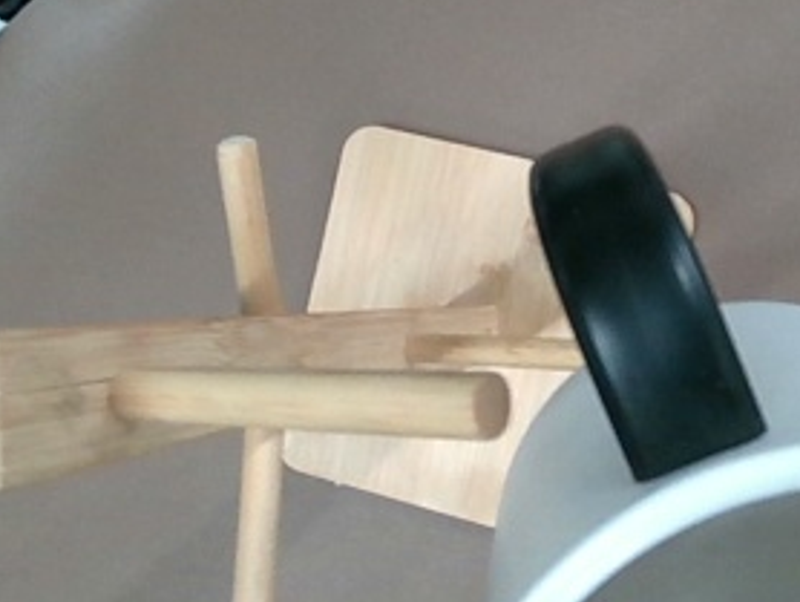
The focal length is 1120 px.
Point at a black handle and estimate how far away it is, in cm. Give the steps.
Location: (640, 303)
Edges: (573, 141), (701, 456)
Apparent span = √((701 − 573)² + (456 − 141)²) = 340 px
Actual span ≈ 3.8 cm
Depth = focal length × actual span / apparent span = 1120 × 3.8 / 340 = 12.5 cm
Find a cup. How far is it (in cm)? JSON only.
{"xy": [781, 554], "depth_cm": 20.2}
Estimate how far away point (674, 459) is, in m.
0.12
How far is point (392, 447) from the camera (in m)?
0.51
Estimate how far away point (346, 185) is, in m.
0.51
